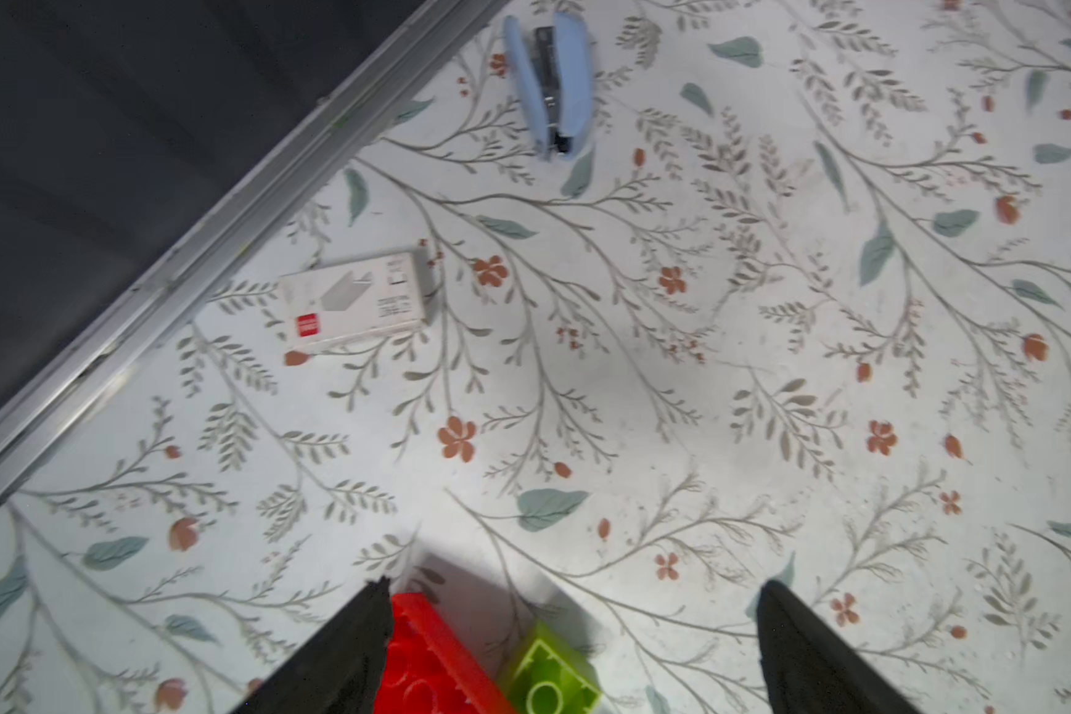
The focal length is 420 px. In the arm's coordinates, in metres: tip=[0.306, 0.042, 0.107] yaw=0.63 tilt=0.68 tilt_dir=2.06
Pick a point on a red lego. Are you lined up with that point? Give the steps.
Red lego: pixel (440, 700)
Going straight down, the gripper lands at: (545, 533)
Gap right in the image: about -0.038 m
Gap up in the image: about -0.048 m
Image right, in the arm's axes = (cos(yaw), sin(yaw)) = (cos(0.63), sin(0.63)) = (0.808, 0.589)
Image up, in the arm's axes = (-sin(yaw), cos(yaw)) = (-0.589, 0.808)
Move = gap right * image right + gap up * image up = -0.038 * (0.808, 0.589) + (-0.048) * (-0.589, 0.808) = (-0.002, -0.061) m
New position = tip + move = (0.306, 0.042) + (-0.002, -0.061) = (0.304, -0.019) m
Distance to move = sqrt((-0.002)^2 + (-0.061)^2) = 0.061 m
Lined up (within 0.02 m)? 0.061 >= 0.02, so no
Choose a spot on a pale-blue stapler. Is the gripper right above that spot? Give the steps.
Pale-blue stapler: pixel (555, 73)
Going straight down, the gripper lands at: (545, 533)
Gap right in the image: about 0.000 m
Gap up in the image: about 0.195 m
Image right, in the arm's axes = (cos(yaw), sin(yaw)) = (cos(0.63), sin(0.63)) = (0.808, 0.589)
Image up, in the arm's axes = (-sin(yaw), cos(yaw)) = (-0.589, 0.808)
Move = gap right * image right + gap up * image up = 0.000 * (0.808, 0.589) + 0.195 * (-0.589, 0.808) = (-0.115, 0.158) m
New position = tip + move = (0.306, 0.042) + (-0.115, 0.158) = (0.191, 0.200) m
Distance to move = sqrt((-0.115)^2 + 0.158^2) = 0.195 m
Lined up (within 0.02 m)? 0.195 >= 0.02, so no
